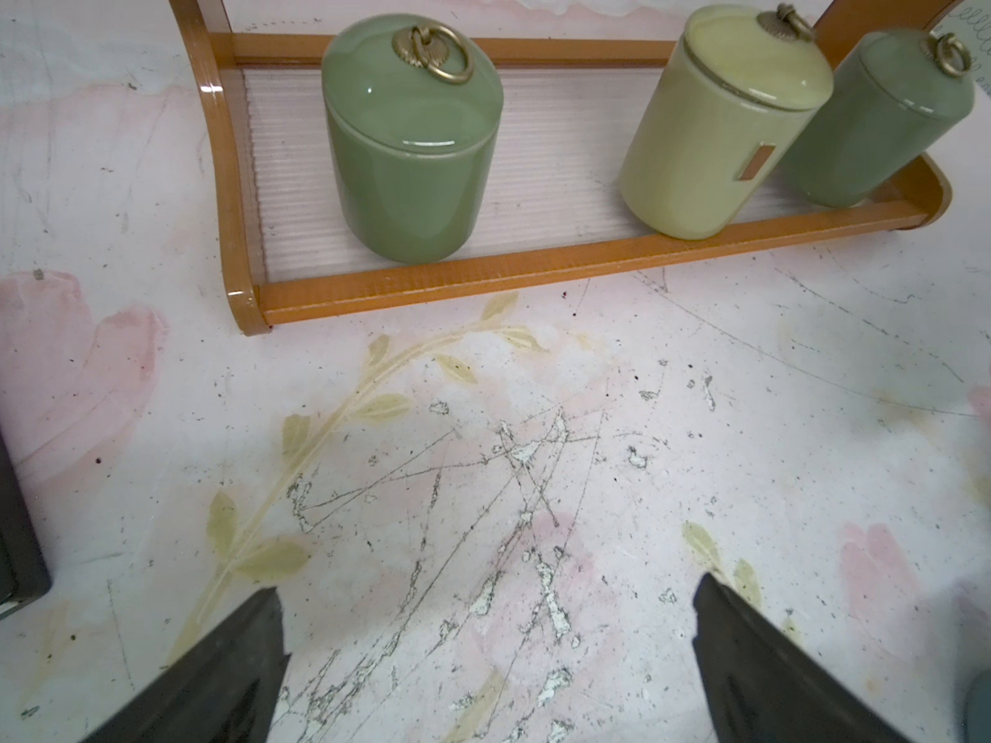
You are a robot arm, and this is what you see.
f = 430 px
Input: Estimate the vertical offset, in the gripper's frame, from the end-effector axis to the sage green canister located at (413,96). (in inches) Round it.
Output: 4 inches up.
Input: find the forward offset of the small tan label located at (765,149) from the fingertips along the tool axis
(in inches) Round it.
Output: About 7 inches.
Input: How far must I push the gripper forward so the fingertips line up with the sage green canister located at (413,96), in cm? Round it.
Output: About 13 centimeters.
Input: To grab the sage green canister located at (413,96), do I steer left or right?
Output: Left.
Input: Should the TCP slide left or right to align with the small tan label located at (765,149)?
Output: Right.
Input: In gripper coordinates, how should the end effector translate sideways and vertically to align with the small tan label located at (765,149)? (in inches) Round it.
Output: 5 inches right; 3 inches up.
